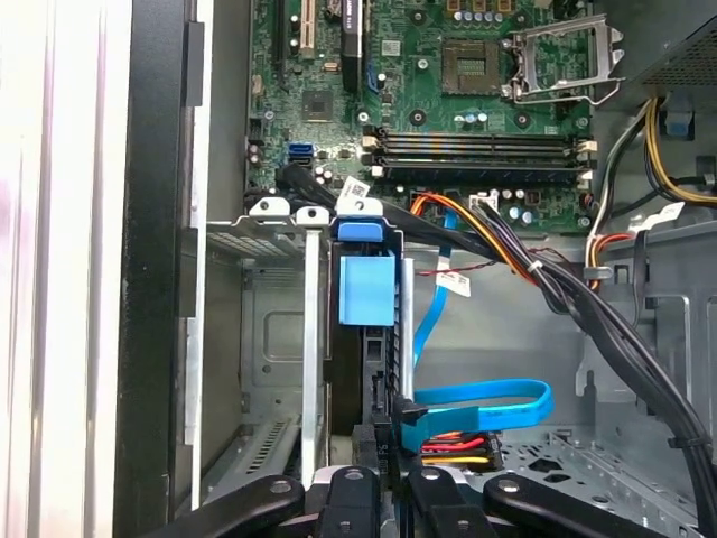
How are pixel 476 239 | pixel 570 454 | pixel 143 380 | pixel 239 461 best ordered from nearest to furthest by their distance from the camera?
1. pixel 143 380
2. pixel 239 461
3. pixel 476 239
4. pixel 570 454

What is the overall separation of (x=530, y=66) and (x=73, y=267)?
0.36 metres

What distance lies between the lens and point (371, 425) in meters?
0.16

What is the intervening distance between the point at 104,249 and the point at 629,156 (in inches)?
15.40

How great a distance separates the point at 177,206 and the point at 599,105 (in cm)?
31.0

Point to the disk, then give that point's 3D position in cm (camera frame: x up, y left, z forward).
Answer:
(365, 336), at (-2.4, -0.4, 17.3)

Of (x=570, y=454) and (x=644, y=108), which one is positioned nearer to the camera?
(x=570, y=454)

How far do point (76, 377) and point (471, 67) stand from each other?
363mm

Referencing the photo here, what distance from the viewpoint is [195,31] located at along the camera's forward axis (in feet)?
0.52

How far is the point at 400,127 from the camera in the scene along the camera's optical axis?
31.5 cm

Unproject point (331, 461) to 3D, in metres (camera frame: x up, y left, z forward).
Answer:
(-0.072, 0.010, 0.171)

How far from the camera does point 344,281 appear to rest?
168mm

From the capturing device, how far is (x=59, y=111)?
1.087ft

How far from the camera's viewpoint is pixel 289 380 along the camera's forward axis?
1.046 feet

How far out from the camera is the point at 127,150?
0.15 meters

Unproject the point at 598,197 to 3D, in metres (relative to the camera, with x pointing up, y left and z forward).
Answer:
(0.056, -0.175, 0.318)

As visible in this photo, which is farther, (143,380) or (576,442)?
(576,442)

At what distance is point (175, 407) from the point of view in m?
0.15
